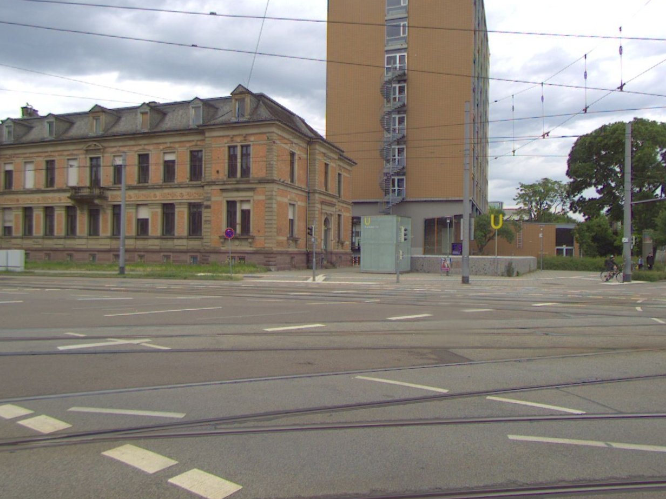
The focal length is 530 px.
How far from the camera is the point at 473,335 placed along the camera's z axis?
9453 millimetres

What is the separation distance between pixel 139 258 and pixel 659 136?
227ft

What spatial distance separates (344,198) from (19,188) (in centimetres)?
3146

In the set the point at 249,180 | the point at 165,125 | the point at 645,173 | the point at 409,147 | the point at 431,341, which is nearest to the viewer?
the point at 431,341

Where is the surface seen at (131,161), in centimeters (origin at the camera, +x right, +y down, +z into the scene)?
(-1717, -720, 4457)

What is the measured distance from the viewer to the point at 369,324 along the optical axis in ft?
34.6

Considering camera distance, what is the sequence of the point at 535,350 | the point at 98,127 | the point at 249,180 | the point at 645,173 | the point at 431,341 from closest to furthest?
the point at 535,350 → the point at 431,341 → the point at 249,180 → the point at 98,127 → the point at 645,173

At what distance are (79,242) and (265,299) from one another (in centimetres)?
3794

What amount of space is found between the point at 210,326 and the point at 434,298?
832 cm

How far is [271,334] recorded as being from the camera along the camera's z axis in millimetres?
9250

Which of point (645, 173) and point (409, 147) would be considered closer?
point (409, 147)

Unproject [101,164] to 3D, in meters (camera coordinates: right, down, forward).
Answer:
(-20.17, -7.12, 45.62)

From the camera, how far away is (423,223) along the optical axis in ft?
223

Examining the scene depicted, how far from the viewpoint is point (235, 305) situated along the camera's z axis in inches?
515

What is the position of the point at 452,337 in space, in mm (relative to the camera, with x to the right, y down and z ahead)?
(2070, 1466, 9346)

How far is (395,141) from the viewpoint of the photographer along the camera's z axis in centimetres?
6499

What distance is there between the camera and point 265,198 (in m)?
39.6

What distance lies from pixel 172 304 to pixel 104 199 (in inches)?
1443

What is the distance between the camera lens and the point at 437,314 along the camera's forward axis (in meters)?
12.3

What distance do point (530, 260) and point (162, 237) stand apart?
33.4 metres

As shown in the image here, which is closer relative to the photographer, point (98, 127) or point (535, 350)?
point (535, 350)

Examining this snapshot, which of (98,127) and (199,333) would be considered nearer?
(199,333)

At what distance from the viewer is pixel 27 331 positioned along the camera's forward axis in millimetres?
9277
